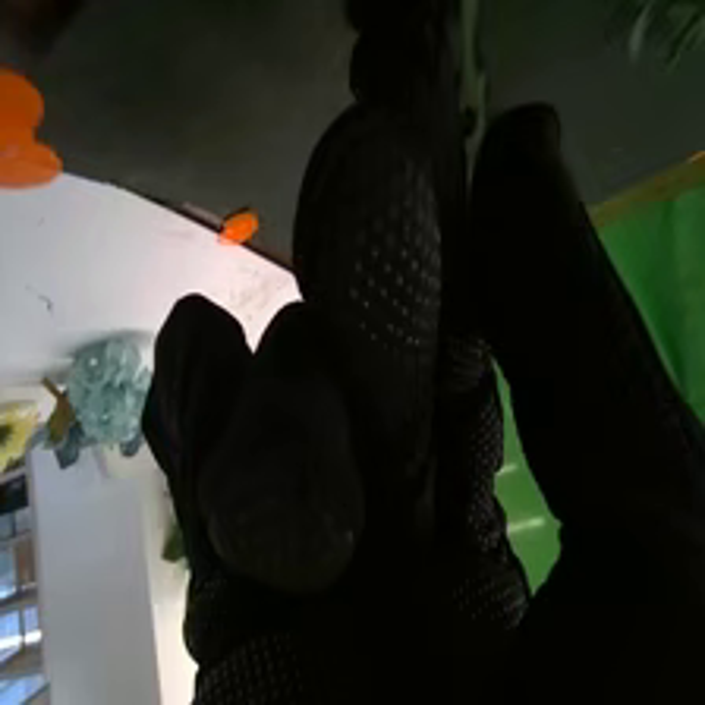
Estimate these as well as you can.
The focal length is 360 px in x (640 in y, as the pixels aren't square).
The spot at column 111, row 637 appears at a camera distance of 2.8 m.
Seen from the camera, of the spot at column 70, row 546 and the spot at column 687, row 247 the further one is the spot at column 70, row 546.
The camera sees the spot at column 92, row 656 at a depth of 2.8 m.
